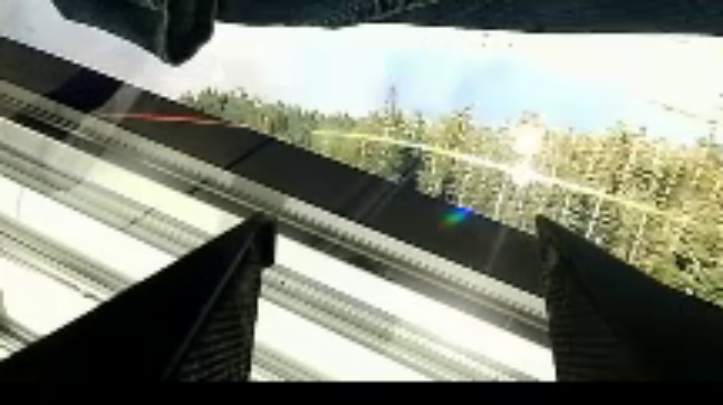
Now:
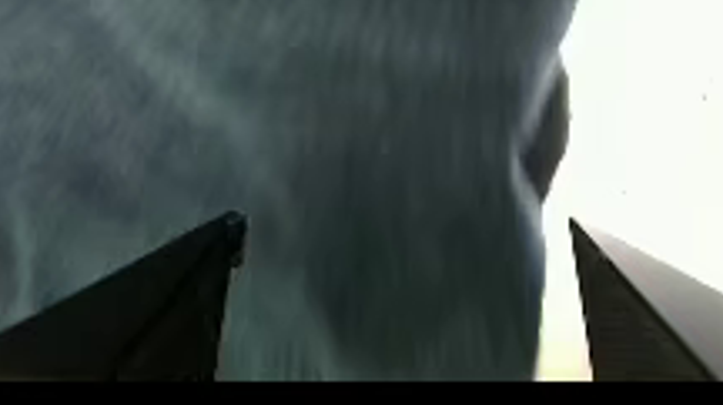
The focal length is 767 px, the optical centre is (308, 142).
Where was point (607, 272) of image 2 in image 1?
on the gripper
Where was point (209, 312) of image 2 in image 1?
on the gripper
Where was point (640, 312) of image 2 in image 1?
on the gripper
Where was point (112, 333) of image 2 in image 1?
on the gripper
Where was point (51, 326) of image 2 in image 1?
on the gripper
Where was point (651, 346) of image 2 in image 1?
on the gripper
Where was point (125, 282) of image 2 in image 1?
on the gripper
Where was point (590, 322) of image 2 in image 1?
on the gripper
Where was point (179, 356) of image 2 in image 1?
on the gripper
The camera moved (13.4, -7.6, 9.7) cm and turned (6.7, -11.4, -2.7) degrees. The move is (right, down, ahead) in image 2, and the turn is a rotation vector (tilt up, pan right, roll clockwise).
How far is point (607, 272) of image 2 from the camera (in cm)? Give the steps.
In image 1: it moves with the camera, so can't triangulate
Estimated depth ~ 14.0 cm
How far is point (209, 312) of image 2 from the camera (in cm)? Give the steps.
In image 1: it moves with the camera, so can't triangulate
Estimated depth ~ 14.9 cm
